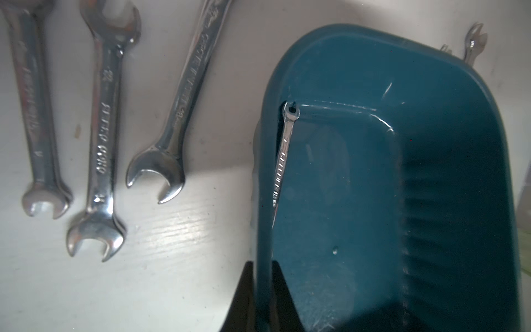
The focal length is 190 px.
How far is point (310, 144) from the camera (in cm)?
14.4
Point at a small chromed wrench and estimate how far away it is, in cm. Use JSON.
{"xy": [100, 226], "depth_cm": 12.1}
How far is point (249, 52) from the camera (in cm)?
13.3
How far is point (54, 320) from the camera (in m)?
0.123
